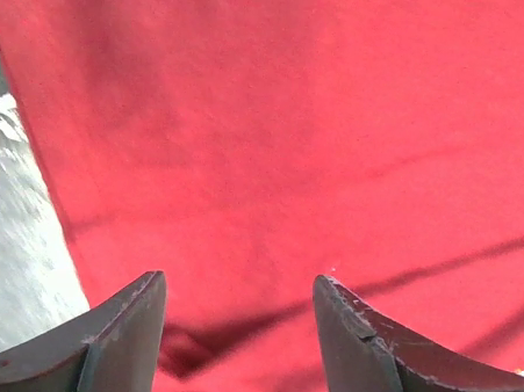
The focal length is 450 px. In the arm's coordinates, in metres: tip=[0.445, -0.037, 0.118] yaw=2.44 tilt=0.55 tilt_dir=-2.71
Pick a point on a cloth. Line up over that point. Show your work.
Cloth: at (380, 117)
Where the gripper would land: (192, 192)
Error right in the picture ≈ 0.106 m
Error up in the picture ≈ 0.039 m
Picture right, in the arm's axes = (cos(yaw), sin(yaw)) = (cos(2.44), sin(2.44)) = (-0.764, 0.645)
Picture up, in the arm's axes = (-sin(yaw), cos(yaw)) = (-0.645, -0.764)
Move = error right * picture right + error up * picture up = 0.106 * (-0.764, 0.645) + 0.039 * (-0.645, -0.764) = (-0.106, 0.039) m
Goal = tip + move = (0.445, -0.037) + (-0.106, 0.039) = (0.339, 0.002) m
Length of the move = sqrt((-0.106)^2 + 0.039^2) = 0.113 m
Already lined up (within 0.02 m)? 0.113 >= 0.02, so no
